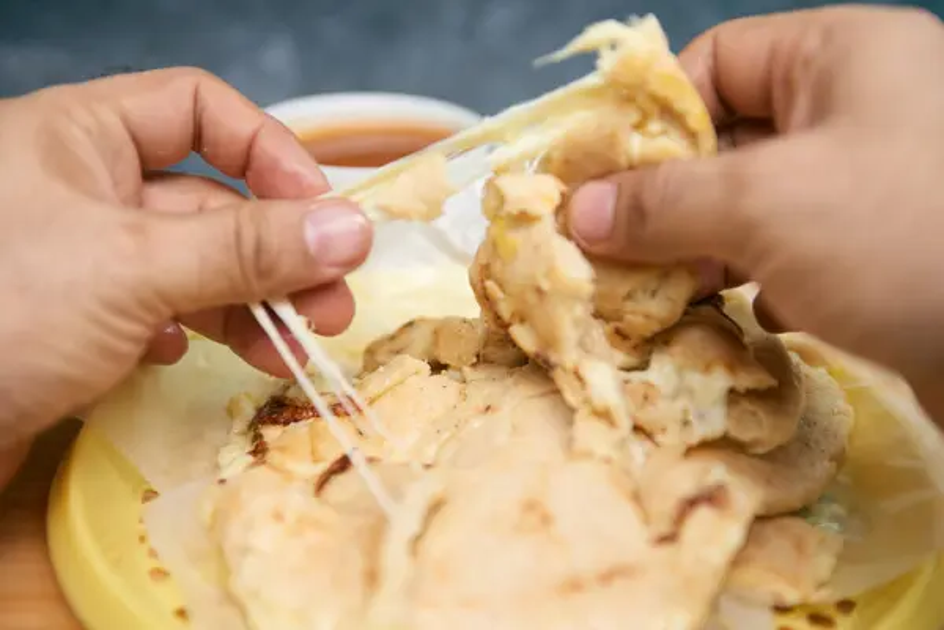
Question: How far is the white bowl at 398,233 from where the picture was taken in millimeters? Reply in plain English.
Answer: Roughly 635 millimeters.

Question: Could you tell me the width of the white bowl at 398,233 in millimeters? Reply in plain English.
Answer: Best guess: 95 millimeters.

